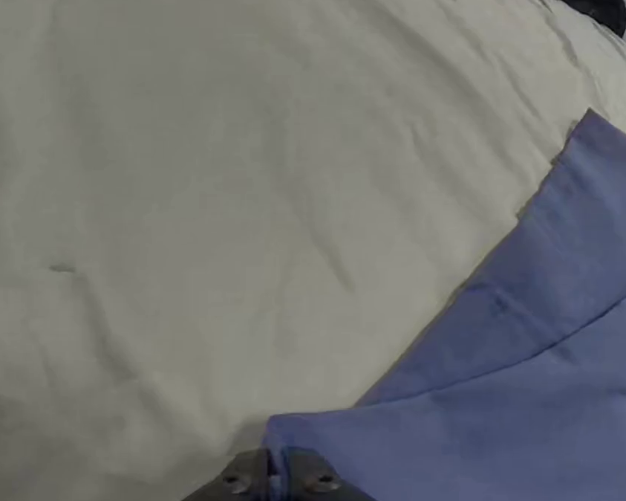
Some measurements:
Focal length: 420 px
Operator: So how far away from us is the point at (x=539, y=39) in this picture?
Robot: 43.3 cm
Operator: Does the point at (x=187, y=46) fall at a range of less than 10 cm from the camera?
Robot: nope
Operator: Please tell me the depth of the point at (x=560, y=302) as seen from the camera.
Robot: 19.8 cm
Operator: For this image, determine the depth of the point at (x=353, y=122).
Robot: 22.6 cm
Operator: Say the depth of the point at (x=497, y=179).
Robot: 23.6 cm
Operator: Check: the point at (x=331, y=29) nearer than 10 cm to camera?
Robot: nope
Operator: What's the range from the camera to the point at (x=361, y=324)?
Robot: 16.2 cm
